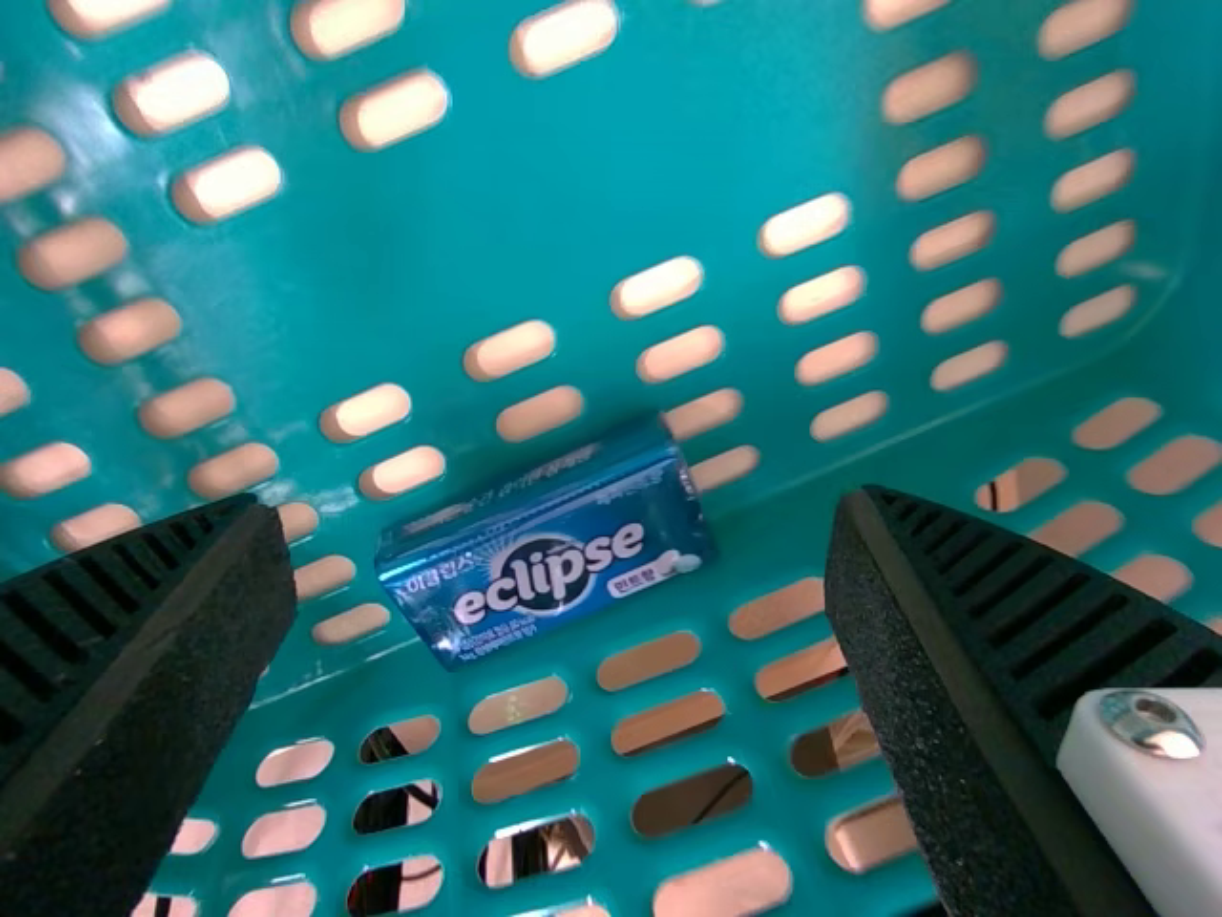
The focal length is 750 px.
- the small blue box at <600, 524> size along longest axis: 0.076 m
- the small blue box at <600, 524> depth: 0.176 m
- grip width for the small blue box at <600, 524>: 0.038 m
